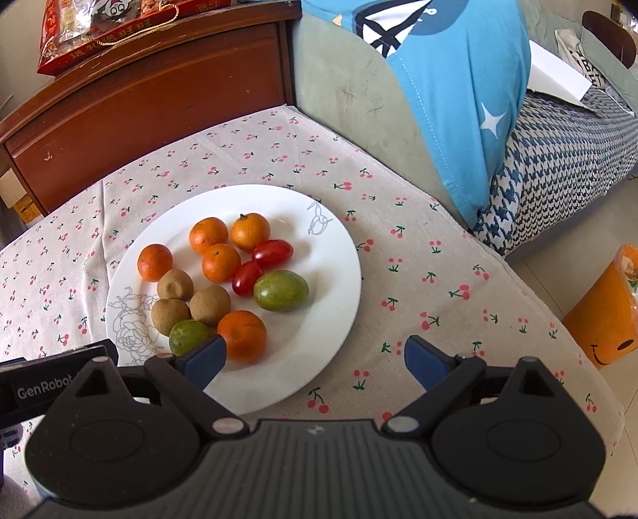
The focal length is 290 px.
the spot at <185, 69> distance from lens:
29.6 centimeters
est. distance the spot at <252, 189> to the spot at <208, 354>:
18.8 centimeters
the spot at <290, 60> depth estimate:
36.2 centimeters
